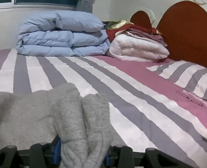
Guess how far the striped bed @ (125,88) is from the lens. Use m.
0.425
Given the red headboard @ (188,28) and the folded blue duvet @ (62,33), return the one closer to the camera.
folded blue duvet
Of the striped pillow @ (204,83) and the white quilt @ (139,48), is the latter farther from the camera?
Yes.
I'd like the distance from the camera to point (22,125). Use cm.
15.1
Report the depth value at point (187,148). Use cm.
20.9
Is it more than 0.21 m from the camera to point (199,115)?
Yes.
